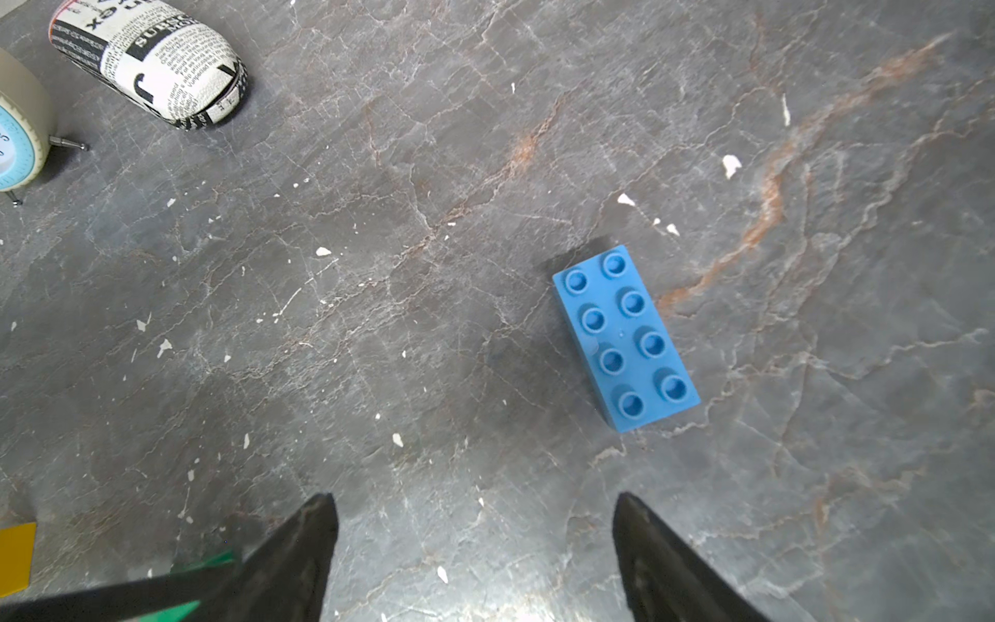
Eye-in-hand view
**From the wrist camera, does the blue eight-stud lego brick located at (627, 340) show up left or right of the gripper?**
I'd say right.

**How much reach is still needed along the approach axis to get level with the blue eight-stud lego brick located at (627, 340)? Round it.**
Estimated 0.05 m.

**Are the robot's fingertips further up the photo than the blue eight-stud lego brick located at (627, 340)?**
No.

